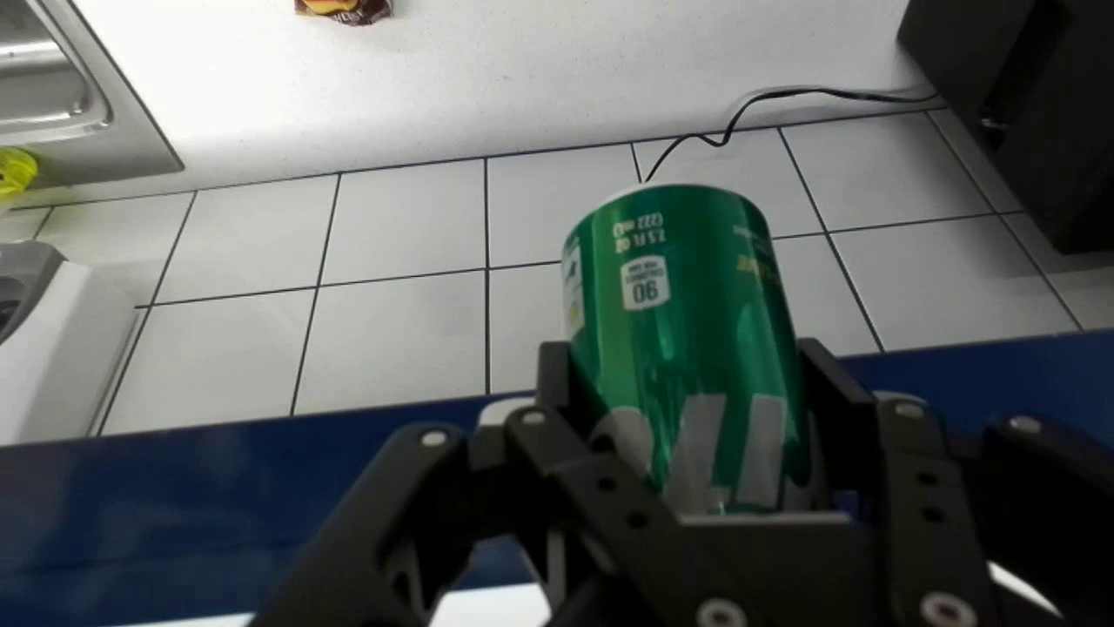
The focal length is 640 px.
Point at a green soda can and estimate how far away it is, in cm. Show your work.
Pixel: (679, 325)
Opposite edges: (578, 378), (793, 333)
Size in the image = √((793 - 578)² + (378 - 333)²) = 220 px
Real size ≈ 4.9 cm
Distance = focal length × real size / size in the image = 640 × 4.9 / 220 = 14.3 cm
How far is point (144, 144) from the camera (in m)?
0.823
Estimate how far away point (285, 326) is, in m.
0.715
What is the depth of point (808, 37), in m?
0.770
